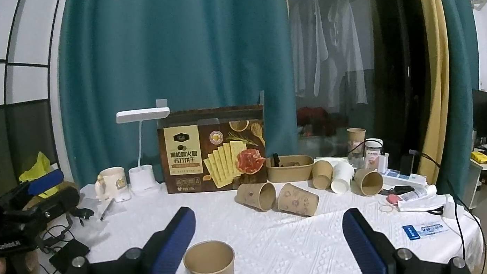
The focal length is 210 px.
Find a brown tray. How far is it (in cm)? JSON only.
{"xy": [300, 172], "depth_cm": 70.9}
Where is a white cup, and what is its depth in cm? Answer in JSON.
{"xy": [343, 172], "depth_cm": 61.0}
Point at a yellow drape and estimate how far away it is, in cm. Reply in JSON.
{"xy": [441, 102], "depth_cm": 78.7}
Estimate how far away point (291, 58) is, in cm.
66.6
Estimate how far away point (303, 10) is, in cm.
120.2
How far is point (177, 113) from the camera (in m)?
0.595
